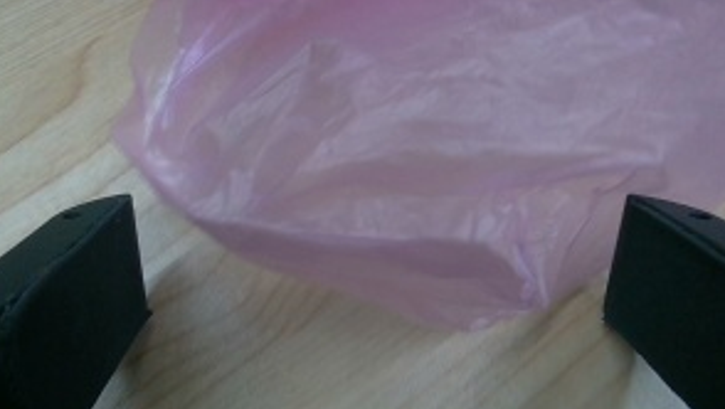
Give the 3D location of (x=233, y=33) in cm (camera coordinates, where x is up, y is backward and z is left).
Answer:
(3.7, -11.4, 2.8)

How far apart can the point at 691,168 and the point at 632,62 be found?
0.025m

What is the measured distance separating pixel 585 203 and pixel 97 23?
0.118 metres

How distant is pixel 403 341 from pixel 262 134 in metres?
0.047

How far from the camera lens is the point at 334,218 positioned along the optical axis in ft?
0.313

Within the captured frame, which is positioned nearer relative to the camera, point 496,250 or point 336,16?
point 496,250

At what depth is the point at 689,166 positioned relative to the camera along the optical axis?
0.105 metres

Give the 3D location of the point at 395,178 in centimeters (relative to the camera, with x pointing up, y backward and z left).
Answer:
(0.5, -9.9, -0.6)

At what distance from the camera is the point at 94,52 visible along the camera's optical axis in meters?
0.124

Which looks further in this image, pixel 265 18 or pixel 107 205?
pixel 265 18

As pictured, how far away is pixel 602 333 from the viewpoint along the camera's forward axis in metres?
0.101

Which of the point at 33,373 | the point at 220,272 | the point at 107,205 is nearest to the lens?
the point at 33,373

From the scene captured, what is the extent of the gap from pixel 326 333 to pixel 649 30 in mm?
94

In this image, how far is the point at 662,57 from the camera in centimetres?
11.4

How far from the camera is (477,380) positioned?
96 millimetres

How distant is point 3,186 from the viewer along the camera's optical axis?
0.353ft

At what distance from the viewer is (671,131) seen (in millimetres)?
107

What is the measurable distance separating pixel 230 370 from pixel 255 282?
0.017 meters

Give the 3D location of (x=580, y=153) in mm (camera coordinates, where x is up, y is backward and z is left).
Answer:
(9, -103, -41)

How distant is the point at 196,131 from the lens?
4.01 inches

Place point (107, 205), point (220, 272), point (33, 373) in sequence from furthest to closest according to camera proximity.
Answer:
point (220, 272) > point (107, 205) > point (33, 373)

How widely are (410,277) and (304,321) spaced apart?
0.022 m

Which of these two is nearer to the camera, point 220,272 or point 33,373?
point 33,373
